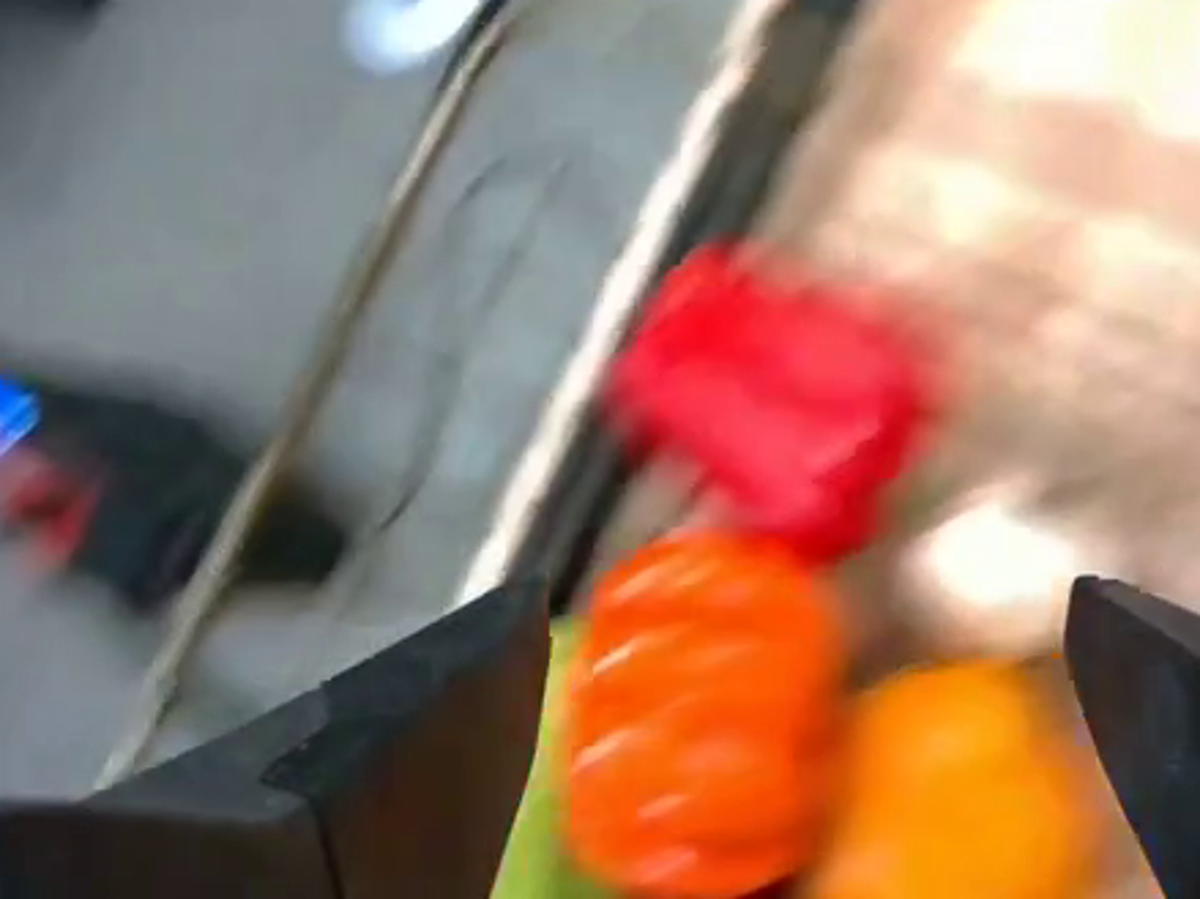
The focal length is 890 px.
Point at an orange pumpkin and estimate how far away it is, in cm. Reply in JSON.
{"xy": [709, 657], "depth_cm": 18.6}
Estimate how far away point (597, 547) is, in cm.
28.1
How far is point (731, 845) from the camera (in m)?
0.183
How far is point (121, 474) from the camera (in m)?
1.115
